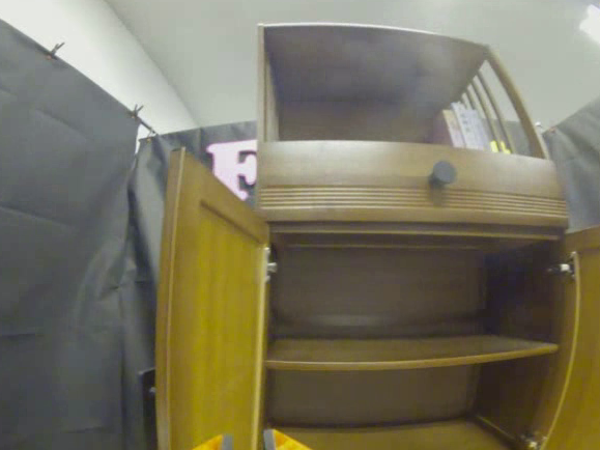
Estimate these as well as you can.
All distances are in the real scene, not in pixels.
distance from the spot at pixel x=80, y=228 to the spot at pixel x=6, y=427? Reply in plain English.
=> approx 0.969 m
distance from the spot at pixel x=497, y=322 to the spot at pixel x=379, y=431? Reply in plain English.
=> approx 0.434 m
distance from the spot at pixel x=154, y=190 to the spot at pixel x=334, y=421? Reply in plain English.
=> approx 1.536 m
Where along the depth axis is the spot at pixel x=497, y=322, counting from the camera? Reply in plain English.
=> 0.704 m, roughly.
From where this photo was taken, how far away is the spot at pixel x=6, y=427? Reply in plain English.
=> The spot at pixel x=6, y=427 sits about 0.537 m away.
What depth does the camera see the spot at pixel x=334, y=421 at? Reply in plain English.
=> Somewhere near 0.745 m.
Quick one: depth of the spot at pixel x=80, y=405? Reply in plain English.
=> That's 0.905 m.
